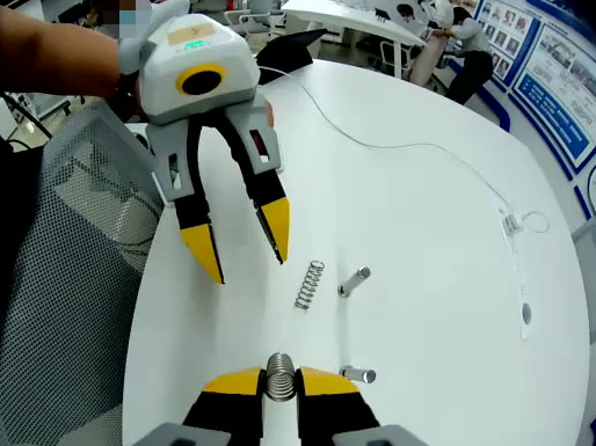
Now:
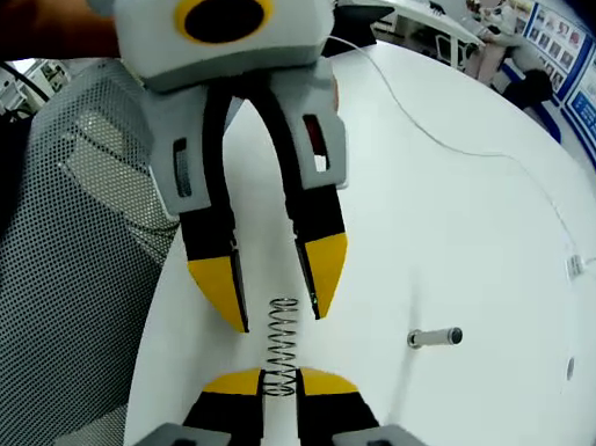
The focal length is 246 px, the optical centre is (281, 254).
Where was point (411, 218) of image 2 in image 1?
[331, 203]
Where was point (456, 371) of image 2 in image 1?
[389, 314]
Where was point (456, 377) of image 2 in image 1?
[390, 319]
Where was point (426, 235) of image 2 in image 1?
[345, 214]
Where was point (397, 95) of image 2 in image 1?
[324, 108]
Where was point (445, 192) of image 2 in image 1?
[363, 180]
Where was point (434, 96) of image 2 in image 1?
[359, 103]
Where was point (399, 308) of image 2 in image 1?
[327, 268]
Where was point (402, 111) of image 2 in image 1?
[328, 121]
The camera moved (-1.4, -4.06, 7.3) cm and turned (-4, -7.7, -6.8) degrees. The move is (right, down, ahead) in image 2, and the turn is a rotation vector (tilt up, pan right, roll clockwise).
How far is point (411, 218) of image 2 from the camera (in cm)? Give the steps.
Same point in image 1: (331, 203)
Lens distortion: too large to triangulate
Depth by eye ~ 21.5 cm
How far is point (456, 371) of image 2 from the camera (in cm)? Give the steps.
Same point in image 1: (389, 314)
Lens distortion: too large to triangulate
Depth by eye ~ 16.2 cm
